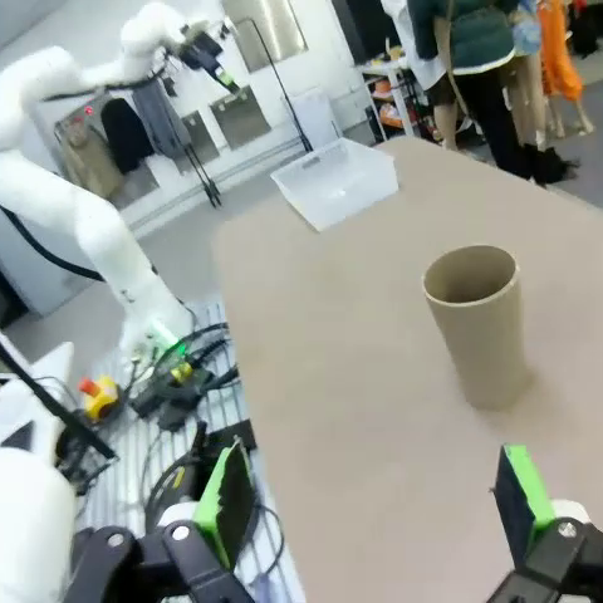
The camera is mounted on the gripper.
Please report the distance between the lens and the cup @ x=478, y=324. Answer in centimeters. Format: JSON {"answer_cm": 37}
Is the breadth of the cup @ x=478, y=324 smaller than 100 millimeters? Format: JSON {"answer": true}
